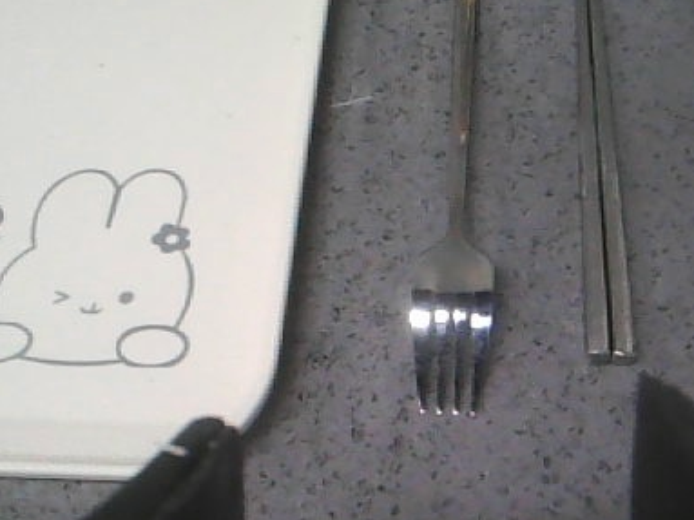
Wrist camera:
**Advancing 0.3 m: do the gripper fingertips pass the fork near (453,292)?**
Yes.

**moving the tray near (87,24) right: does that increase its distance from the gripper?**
No.

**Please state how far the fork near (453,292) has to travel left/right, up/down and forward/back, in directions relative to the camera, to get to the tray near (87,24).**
0.134 m to the left / 0.096 m up / 0.067 m forward.

